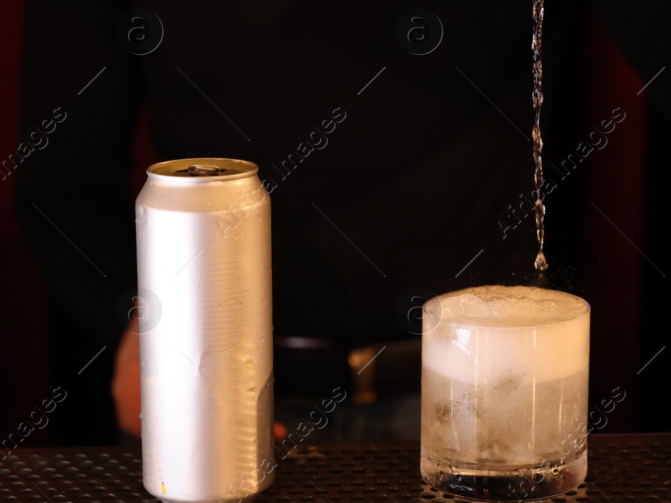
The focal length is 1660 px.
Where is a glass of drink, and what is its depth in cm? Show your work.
Location: (504, 391)
Edges: (498, 499), (511, 288)
Span in pixels = √((511 - 498)² + (499 - 288)²) = 211 px
Physical span ≈ 10.3 cm
Distance = focal length × physical span / span in pixels = 1660 × 10.3 / 211 = 81.0 cm
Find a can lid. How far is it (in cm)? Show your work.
Location: (204, 169)
Edges: (148, 170), (258, 169)
Span in pixels = √((258 - 148)² + (170 - 169)²) = 110 px
Physical span ≈ 5.3 cm
Distance = focal length × physical span / span in pixels = 1660 × 5.3 / 110 = 80.0 cm
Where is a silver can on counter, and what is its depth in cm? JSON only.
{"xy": [207, 333], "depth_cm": 79.6}
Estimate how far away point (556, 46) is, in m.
0.995
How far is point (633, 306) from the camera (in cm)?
101.7
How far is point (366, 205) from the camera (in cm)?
99.5
